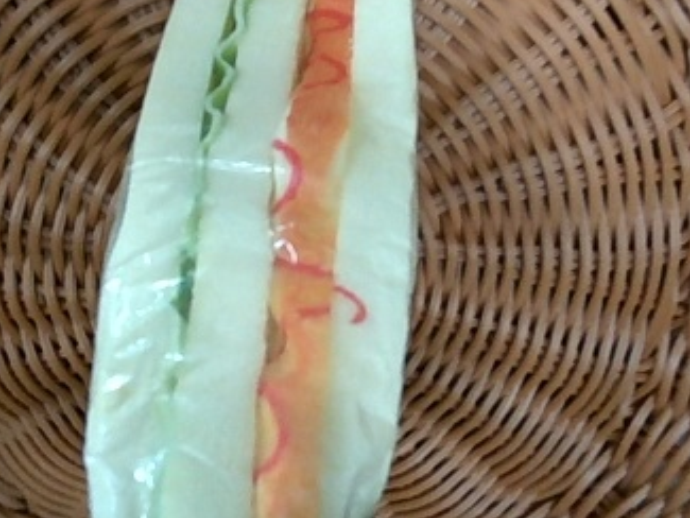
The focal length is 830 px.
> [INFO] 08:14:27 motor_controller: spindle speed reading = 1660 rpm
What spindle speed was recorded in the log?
1660 rpm
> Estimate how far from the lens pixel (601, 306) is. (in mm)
221
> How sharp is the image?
The image is somewhat soft and grainy, with fine details blurred.
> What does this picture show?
It shows a sandwich-like item in clear plastic wrap lying on a brown woven wicker surface.
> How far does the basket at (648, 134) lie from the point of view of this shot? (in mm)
202
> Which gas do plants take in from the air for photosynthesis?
Plants take in carbon dioxide.
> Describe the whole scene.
A long, pale item in shiny clear wrapping runs from the top to the bottom of the view, with a green wavy strip and an orange strip marked by red squiggles. Beneath it is a brown wicker weave that fills the rest of the frame.
